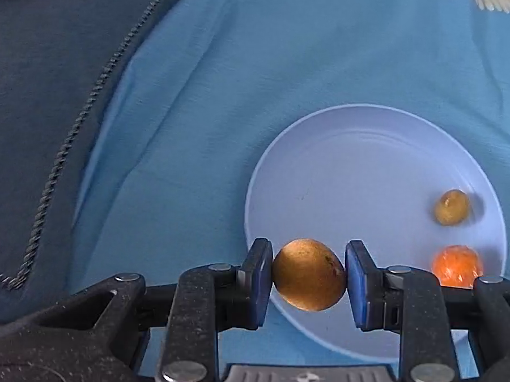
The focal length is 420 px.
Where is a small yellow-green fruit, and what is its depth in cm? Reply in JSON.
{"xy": [452, 207], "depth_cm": 30.4}
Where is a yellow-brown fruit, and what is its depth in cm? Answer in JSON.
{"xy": [309, 275], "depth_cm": 12.8}
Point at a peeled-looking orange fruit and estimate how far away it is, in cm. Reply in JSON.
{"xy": [458, 265], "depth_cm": 26.9}
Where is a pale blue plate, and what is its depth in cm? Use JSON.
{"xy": [323, 144], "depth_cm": 32.3}
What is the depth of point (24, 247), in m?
0.21
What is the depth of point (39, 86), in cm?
21.7
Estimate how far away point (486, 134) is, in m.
0.37
